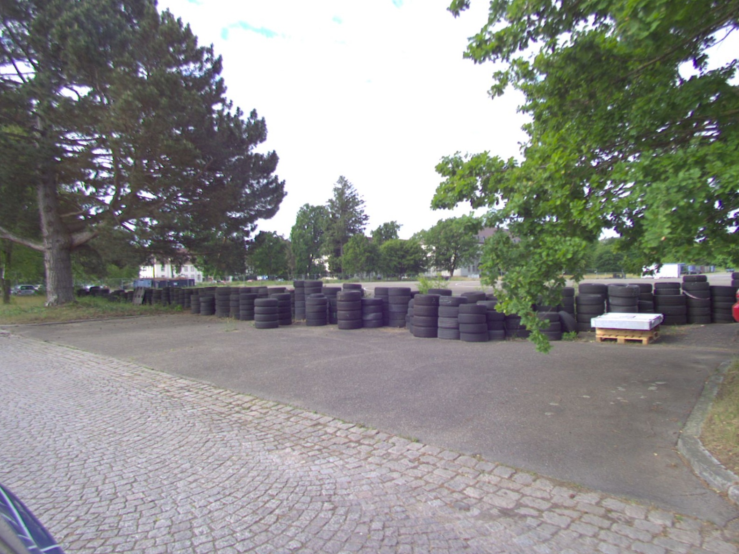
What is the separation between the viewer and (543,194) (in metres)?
5.15

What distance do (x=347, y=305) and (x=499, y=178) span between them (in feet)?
25.2

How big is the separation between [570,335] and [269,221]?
17.3m

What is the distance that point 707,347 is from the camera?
345 inches

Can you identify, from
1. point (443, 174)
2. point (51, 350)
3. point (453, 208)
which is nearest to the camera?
point (453, 208)

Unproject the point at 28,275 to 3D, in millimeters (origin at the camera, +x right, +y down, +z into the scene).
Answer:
(-22876, -105, 31971)

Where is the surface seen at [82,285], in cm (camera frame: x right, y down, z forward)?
(-2028, 59, 3349)

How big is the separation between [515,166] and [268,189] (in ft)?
65.2

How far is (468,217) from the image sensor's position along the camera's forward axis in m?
4.24

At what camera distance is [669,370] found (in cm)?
694

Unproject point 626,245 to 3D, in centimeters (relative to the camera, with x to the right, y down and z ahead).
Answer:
(342, -40, 613)

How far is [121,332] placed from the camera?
602 inches

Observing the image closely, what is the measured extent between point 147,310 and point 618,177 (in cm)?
2453

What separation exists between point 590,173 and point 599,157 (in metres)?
0.16

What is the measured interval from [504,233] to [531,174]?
2.34 ft

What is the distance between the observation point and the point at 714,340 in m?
9.63

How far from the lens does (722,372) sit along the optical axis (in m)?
6.14

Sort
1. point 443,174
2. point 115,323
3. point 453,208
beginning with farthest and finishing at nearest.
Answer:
point 115,323
point 443,174
point 453,208

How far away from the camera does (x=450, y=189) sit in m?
5.95

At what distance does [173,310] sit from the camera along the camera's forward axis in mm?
23132

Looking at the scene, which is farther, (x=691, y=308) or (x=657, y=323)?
(x=691, y=308)

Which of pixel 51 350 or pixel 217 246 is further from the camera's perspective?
pixel 217 246

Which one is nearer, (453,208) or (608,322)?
(453,208)
